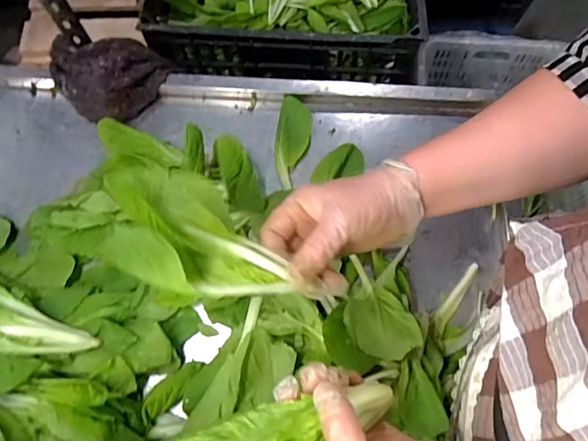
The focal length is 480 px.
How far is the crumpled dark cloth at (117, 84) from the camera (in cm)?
57.7
